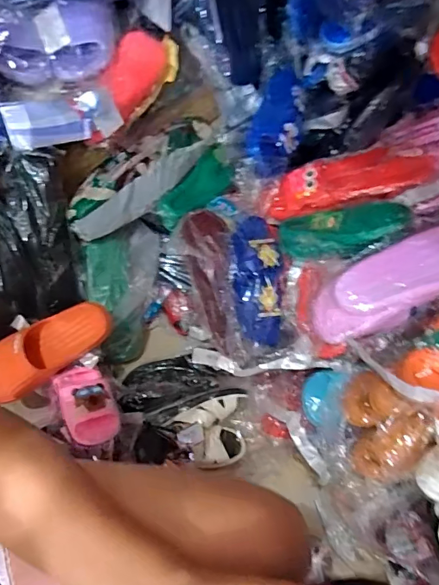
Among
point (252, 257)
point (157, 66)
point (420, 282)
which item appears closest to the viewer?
point (420, 282)

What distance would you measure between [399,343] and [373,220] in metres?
0.210

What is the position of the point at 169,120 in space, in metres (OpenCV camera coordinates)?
(-0.102, -0.321, 0.890)

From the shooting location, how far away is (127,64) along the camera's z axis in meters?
0.812

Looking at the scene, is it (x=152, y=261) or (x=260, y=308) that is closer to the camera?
(x=260, y=308)

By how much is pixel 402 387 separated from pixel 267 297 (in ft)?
0.908

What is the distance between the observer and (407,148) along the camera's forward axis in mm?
834

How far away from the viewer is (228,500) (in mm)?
323

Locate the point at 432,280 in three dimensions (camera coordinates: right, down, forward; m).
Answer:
(0.319, -0.009, 0.674)

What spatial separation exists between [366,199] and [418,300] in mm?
222

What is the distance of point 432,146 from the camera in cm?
81.7

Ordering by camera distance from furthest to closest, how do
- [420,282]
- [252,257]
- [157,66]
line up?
[157,66] > [252,257] > [420,282]

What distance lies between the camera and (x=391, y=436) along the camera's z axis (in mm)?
643

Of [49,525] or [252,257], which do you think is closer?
[49,525]

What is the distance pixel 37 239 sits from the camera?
762 mm

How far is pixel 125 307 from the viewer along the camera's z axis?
823 mm

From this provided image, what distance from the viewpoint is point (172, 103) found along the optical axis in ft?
2.901

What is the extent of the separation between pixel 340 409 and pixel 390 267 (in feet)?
0.779

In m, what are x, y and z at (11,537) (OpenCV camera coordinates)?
(-0.149, 0.176, 0.272)

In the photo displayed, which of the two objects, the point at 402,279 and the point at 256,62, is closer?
the point at 402,279

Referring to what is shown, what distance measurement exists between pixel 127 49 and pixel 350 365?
0.671 metres

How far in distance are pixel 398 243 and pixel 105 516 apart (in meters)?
0.603

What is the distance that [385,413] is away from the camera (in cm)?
65.9
